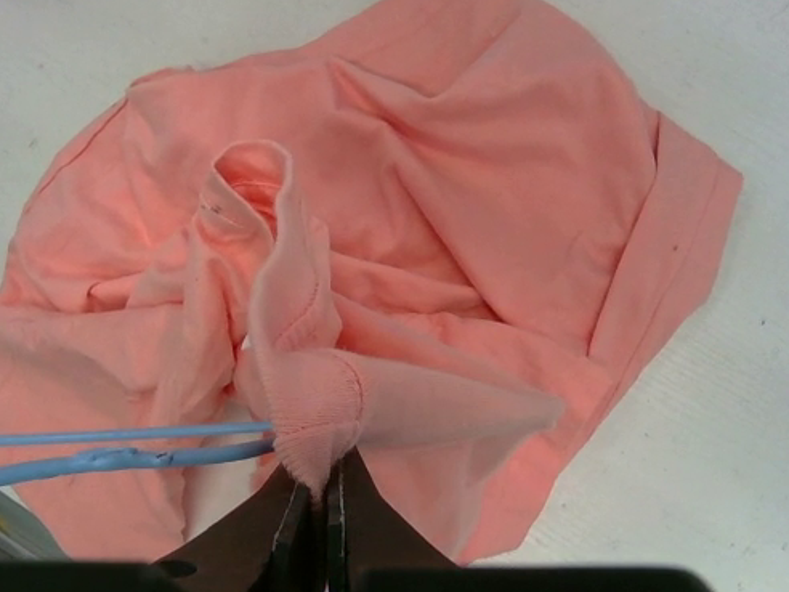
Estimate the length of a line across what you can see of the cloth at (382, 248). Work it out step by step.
Actual size ~ 36.0 cm
Endpoints: (53, 163), (677, 325)
Size in the image = sqrt((677 - 53)**2 + (325 - 163)**2) = 645 px
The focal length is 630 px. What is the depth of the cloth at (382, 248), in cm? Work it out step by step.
Depth = focal length * actual size / size in the image = 630 * 36.0 / 645 = 35.2 cm
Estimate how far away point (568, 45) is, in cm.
29.8
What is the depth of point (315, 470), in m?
0.117
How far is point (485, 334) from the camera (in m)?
0.317
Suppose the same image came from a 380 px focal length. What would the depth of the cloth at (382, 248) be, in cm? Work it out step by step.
Depth = focal length * actual size / size in the image = 380 * 36.0 / 645 = 21.2 cm
